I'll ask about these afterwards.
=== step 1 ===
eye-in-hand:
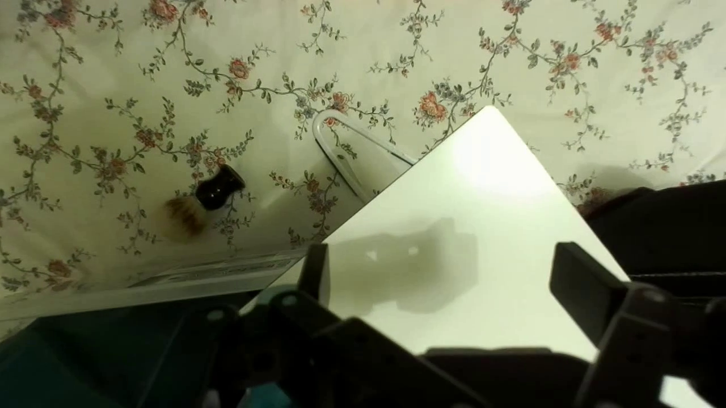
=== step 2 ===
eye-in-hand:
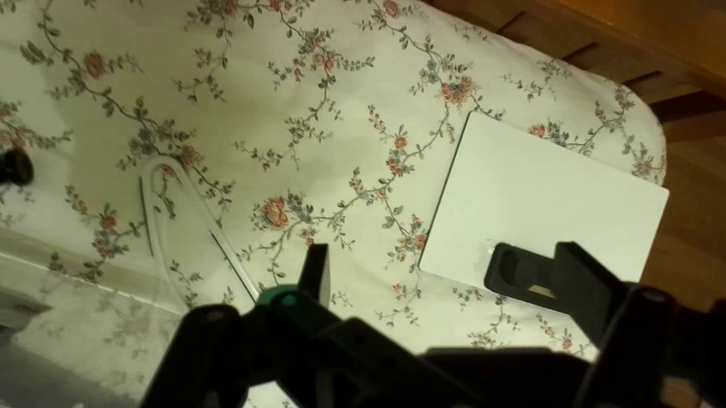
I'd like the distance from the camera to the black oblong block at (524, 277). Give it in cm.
Approximately 50.6 cm.
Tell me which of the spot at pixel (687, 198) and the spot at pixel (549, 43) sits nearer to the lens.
Pretty sure it's the spot at pixel (549, 43).
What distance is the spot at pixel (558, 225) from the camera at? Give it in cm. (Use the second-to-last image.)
Close to 25.1 cm.
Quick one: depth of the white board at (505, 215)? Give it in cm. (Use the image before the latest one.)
Somewhere near 24.7 cm.
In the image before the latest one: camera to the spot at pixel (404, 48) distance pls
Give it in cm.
Maybe 49.5 cm.
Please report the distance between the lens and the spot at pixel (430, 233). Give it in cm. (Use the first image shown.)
It's about 24.5 cm away.
